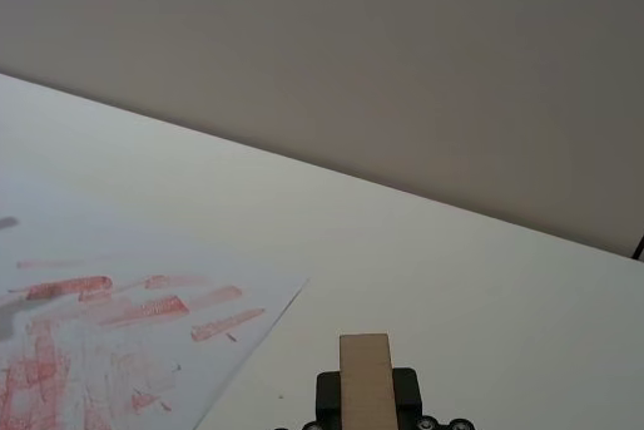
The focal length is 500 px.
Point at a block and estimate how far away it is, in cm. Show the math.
Pixel: (370, 398)
Endpoints: (341, 411), (396, 409)
Size in the image = √((396 − 341)² + (411 − 409)²) = 55 px
True size ≈ 1.7 cm
Distance from the camera = focal length × true size / size in the image = 500 × 1.7 / 55 = 15.5 cm
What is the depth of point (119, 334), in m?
0.258
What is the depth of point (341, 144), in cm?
41.5
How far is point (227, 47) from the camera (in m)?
0.403
